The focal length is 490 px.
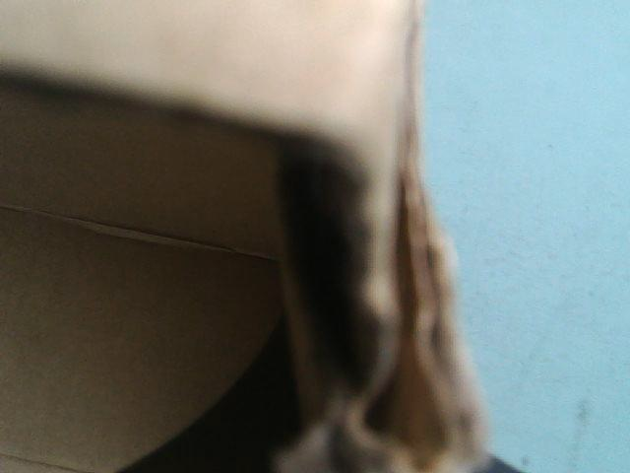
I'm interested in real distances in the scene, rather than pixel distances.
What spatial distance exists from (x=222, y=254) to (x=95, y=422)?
0.088 meters

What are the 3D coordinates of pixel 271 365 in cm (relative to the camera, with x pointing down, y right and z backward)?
(2.8, -0.8, -9.0)

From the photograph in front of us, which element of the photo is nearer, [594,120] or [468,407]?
[468,407]

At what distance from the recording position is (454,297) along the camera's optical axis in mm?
245

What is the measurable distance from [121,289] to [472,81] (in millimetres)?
236

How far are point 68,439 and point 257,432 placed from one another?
17.4cm

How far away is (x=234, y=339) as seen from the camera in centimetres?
22.2

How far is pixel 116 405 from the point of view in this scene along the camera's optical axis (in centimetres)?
20.8

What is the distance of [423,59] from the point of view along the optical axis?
1.018 feet

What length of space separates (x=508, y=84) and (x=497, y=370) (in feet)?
0.577

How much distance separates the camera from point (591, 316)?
9.76 inches

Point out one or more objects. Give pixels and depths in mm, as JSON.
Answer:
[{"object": "board", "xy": [149, 297], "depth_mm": 227}]

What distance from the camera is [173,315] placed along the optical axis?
22.4 centimetres

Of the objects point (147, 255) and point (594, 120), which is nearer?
point (147, 255)

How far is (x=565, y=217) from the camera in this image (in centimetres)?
27.0

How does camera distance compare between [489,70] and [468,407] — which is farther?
[489,70]

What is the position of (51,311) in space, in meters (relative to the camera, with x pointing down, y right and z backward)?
(0.044, -0.118, -0.221)

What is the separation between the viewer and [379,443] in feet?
0.217
